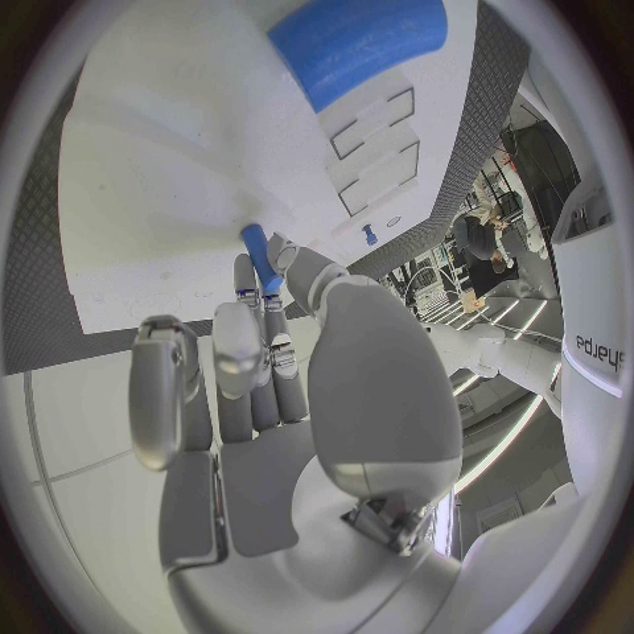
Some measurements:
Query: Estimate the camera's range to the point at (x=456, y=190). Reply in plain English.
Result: 8.5 inches, roughly.
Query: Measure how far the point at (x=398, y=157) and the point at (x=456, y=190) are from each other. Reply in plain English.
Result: 8.9 inches or so.
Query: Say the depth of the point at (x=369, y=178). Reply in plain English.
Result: 4.9 inches from the camera.
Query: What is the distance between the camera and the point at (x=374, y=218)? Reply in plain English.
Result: Around 7.9 inches.
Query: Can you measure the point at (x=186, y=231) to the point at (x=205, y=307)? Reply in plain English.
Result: My estimate is 5.6 inches.
